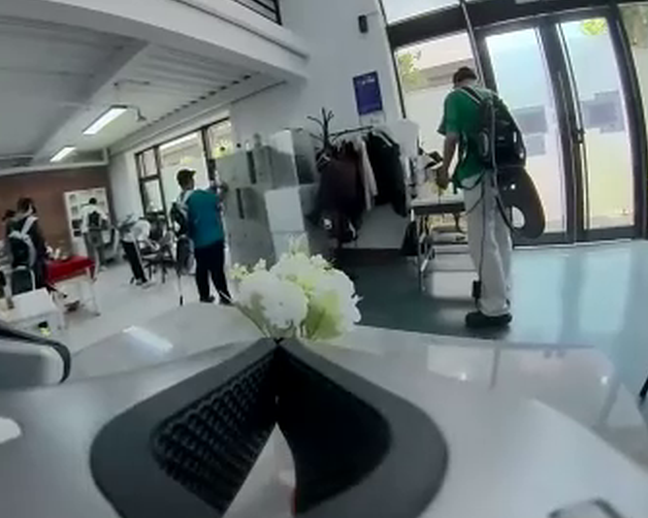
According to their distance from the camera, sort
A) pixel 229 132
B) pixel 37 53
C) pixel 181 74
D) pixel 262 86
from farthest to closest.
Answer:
pixel 229 132, pixel 262 86, pixel 181 74, pixel 37 53

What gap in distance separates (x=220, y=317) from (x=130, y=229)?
12.458 ft

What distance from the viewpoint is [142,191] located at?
13.330 feet

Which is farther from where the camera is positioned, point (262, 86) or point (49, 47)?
point (262, 86)

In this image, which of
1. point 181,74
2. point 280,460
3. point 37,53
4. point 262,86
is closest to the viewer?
point 280,460

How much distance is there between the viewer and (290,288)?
27.7 cm

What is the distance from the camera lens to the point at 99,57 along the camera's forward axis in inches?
73.14

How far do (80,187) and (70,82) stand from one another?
7.638ft

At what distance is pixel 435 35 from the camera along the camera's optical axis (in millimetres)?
2554

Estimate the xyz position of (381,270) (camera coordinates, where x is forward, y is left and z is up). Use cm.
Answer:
(307.7, -59.0, -12.6)

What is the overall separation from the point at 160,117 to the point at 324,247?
3.564m

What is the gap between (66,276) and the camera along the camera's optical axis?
286.7cm

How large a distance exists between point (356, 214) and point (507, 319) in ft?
5.333

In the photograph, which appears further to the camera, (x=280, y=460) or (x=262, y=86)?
(x=262, y=86)

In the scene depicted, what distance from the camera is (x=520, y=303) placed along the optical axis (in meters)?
1.975

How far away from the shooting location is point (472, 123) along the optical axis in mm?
1559

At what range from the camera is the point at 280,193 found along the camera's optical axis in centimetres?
316.0

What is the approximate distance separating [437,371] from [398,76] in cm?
335.0

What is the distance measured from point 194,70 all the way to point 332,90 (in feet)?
5.503

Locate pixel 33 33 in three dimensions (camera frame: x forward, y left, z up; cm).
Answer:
(116.8, 219.6, 162.3)

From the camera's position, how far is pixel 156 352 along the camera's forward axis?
0.671 metres

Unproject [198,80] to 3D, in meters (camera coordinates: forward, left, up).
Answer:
(3.092, 1.583, 2.257)

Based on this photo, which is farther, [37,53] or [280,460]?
[37,53]
